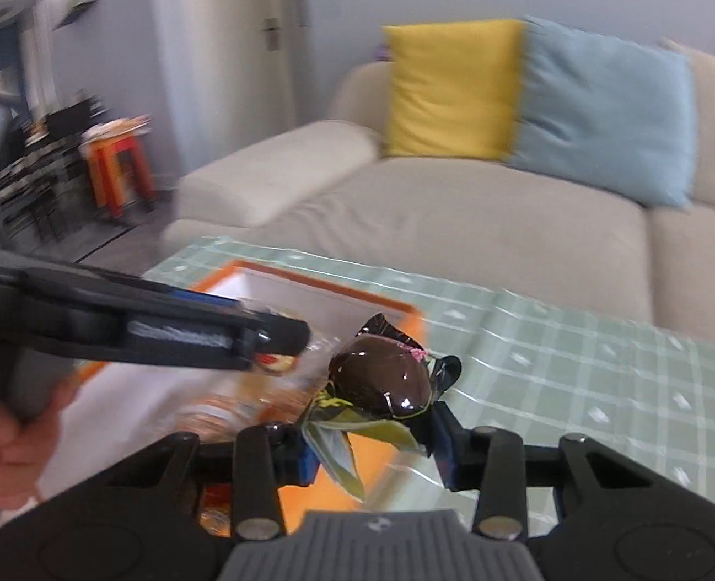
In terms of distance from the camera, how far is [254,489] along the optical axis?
0.067m

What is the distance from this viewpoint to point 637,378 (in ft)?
1.168

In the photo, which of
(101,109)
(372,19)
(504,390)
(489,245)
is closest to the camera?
(504,390)

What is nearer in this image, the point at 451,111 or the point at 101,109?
the point at 451,111

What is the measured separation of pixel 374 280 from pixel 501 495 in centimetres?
51.4

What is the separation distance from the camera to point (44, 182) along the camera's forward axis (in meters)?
2.389

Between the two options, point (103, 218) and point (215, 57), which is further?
point (103, 218)

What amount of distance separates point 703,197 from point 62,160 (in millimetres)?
3523

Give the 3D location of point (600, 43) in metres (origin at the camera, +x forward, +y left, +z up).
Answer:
(0.716, -0.553, 0.590)

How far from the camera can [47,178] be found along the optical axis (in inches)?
94.21

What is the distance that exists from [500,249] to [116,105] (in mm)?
2793

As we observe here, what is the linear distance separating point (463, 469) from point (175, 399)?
367mm

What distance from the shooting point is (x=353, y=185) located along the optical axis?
89.9cm

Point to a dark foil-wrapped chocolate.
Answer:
(384,385)

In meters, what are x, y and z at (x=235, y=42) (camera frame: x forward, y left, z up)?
(2.251, 0.804, 1.609)

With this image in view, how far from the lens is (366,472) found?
0.972ft

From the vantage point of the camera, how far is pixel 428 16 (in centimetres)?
115.8

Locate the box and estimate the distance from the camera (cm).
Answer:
(332, 305), 36.6 cm

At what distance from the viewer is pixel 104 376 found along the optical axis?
1.006 feet
